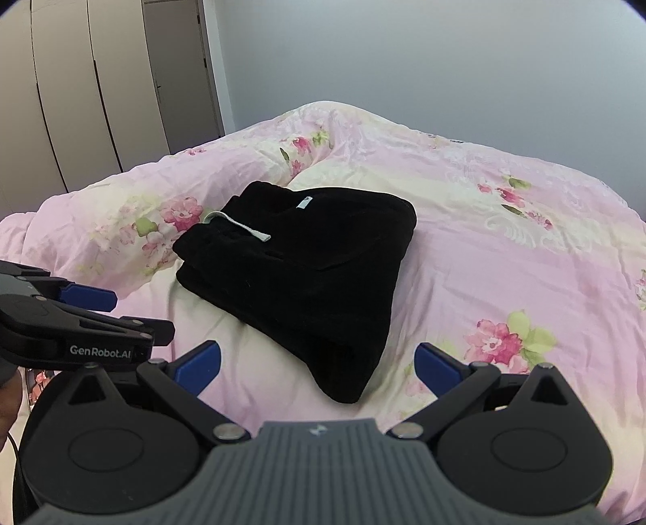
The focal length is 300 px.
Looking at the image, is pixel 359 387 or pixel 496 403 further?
pixel 359 387

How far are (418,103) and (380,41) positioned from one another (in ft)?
1.498

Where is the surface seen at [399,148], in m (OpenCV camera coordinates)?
(0.198, -0.297, 0.729)

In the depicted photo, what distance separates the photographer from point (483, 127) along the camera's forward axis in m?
1.425

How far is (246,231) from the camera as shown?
1.448ft

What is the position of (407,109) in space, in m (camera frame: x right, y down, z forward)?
(0.502, -0.918, 1.590)

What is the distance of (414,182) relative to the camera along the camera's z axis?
22.81 inches

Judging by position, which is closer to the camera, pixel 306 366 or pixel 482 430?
pixel 482 430

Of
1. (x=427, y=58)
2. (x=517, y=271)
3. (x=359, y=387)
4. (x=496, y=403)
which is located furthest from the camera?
(x=427, y=58)

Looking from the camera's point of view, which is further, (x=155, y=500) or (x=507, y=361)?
(x=507, y=361)

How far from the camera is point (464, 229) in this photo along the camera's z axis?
444 mm

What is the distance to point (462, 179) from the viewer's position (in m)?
0.582

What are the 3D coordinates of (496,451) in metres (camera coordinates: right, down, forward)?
(0.035, 0.038, 0.045)

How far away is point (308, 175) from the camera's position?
0.648 m

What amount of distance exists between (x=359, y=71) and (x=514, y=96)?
94.0cm

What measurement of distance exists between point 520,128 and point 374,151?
1.249m

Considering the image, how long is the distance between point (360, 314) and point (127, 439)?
0.842ft

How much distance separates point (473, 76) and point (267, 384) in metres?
1.785

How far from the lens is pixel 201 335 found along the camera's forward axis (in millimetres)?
328

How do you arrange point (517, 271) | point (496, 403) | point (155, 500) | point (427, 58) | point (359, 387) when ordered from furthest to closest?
1. point (427, 58)
2. point (517, 271)
3. point (359, 387)
4. point (496, 403)
5. point (155, 500)

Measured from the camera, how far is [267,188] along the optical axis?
19.94 inches

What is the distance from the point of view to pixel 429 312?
33.0 centimetres

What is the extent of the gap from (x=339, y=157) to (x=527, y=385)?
71.6cm
